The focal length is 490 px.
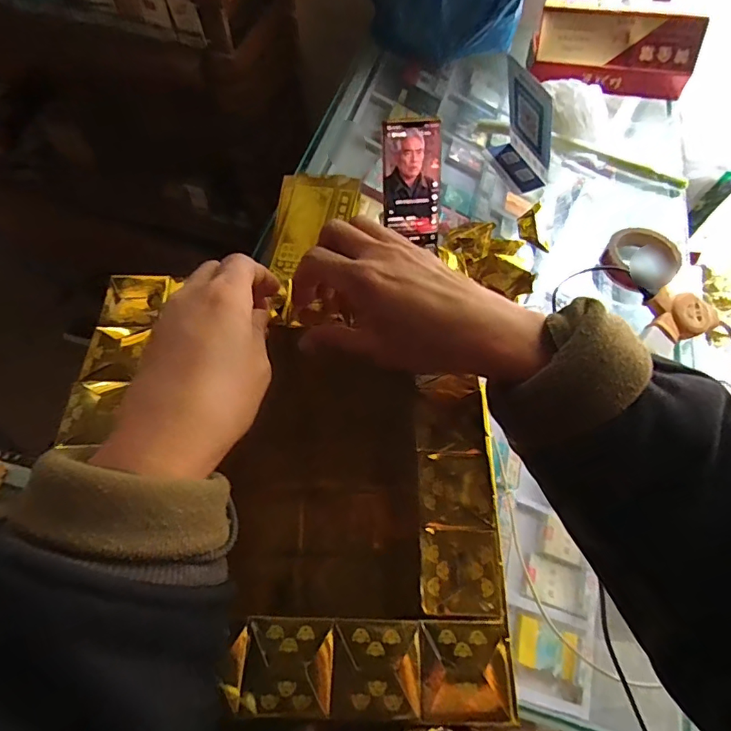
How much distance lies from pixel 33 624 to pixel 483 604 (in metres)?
0.20

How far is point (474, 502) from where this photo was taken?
0.27 m

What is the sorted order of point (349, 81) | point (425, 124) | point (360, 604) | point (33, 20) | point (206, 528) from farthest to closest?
point (33, 20)
point (349, 81)
point (425, 124)
point (360, 604)
point (206, 528)

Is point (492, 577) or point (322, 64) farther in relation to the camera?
point (322, 64)

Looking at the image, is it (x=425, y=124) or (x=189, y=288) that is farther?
(x=425, y=124)

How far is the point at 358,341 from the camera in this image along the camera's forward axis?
289 mm

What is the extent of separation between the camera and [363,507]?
0.53 m

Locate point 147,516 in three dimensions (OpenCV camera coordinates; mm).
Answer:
(-81, 56, 182)

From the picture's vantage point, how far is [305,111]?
46.60 inches

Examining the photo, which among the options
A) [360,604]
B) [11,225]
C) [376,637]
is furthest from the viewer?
[11,225]

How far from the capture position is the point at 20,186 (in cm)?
141.5

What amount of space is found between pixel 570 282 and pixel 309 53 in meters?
0.81

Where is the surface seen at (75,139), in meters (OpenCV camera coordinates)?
(-0.809, -0.631, 1.362)

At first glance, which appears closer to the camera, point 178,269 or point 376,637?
point 376,637

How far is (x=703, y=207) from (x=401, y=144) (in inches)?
24.07

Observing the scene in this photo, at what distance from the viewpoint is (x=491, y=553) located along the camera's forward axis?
262 mm

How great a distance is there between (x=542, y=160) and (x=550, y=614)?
0.65 m

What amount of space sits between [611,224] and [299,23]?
0.82 meters

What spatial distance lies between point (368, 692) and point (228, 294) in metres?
0.20

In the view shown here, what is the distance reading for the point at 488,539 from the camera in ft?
0.87

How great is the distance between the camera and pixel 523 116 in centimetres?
72.5

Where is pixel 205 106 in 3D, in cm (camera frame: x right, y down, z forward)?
(-34.0, -55.1, 103.8)

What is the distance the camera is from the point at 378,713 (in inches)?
9.03
